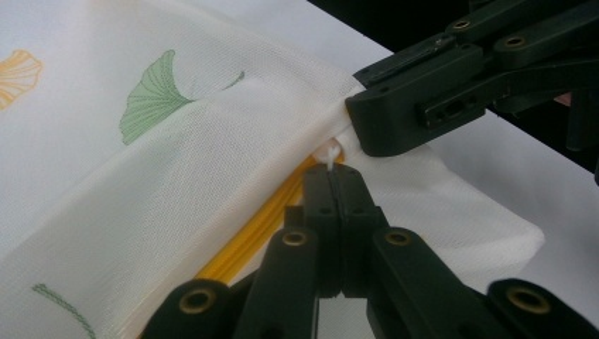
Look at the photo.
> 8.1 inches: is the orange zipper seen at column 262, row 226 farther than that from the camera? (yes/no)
No.
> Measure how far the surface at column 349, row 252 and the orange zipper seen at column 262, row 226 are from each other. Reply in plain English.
Estimated: 2.1 inches.
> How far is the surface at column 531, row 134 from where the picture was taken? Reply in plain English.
I'd estimate 9.8 inches.
